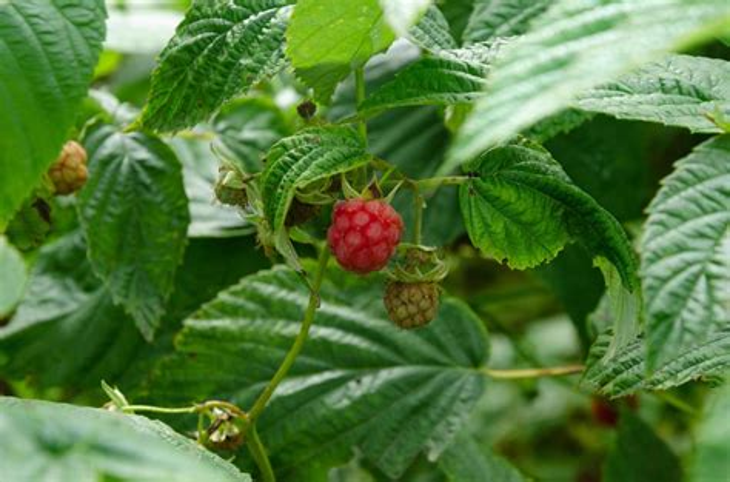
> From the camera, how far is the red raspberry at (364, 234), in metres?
0.424
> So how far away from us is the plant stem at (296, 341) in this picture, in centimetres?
47.2
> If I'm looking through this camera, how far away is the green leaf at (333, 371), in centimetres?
53.7
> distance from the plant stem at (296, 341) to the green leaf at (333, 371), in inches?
2.6
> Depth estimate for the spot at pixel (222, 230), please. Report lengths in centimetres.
59.3
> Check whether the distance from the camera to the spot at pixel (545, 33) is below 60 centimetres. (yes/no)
Yes.
